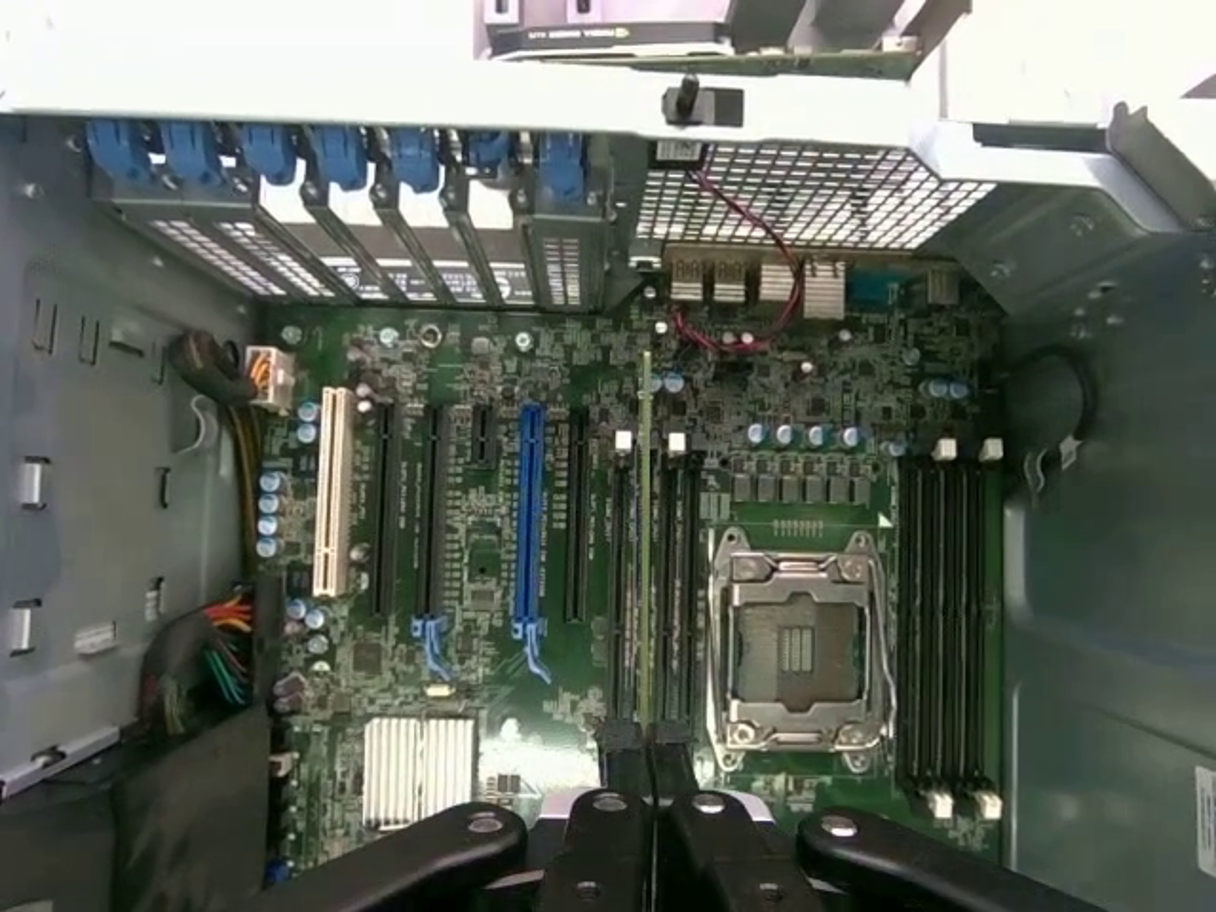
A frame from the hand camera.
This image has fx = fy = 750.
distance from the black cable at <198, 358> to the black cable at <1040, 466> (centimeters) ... 32.6
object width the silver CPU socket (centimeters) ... 7.7
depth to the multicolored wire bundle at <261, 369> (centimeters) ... 29.5
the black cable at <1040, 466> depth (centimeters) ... 30.6
